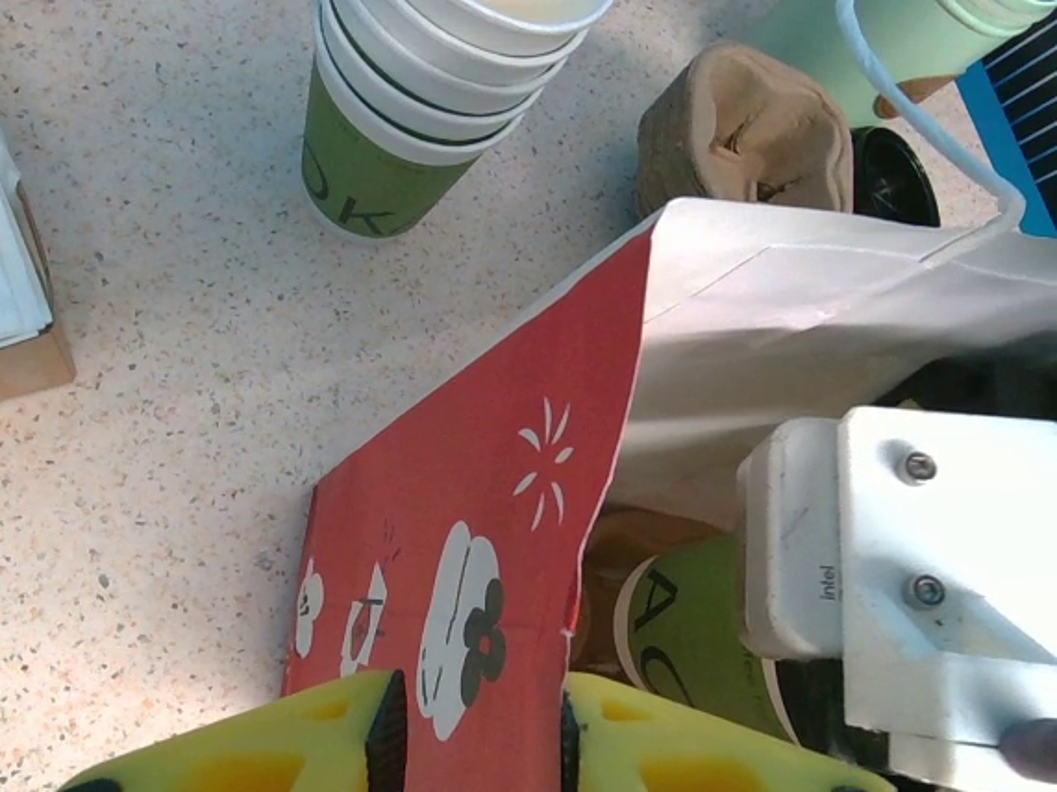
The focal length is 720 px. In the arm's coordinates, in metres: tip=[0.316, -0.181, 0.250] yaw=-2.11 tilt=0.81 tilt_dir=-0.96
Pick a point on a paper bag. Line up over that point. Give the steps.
Paper bag: at (484, 482)
Going straight down, the gripper lands at: (257, 651)
Offset right in the image ≈ 0.012 m
Offset up in the image ≈ 0.035 m
Image right, in the arm's axes = (cos(yaw), sin(yaw)) = (cos(-2.11), sin(-2.11)) = (-0.513, -0.858)
Image up, in the arm's axes = (-sin(yaw), cos(yaw)) = (0.858, -0.513)
Move = offset right × image right + offset up × image up = 0.012 × (-0.513, -0.858) + 0.035 × (0.858, -0.513) = (0.024, -0.028) m
New position = tip + move = (0.316, -0.181) + (0.024, -0.028) = (0.340, -0.209) m
Distance to move = √(0.024² + (-0.028)²) = 0.037 m
Already lined up (within 0.02 m)? 0.037 ≥ 0.02, so no
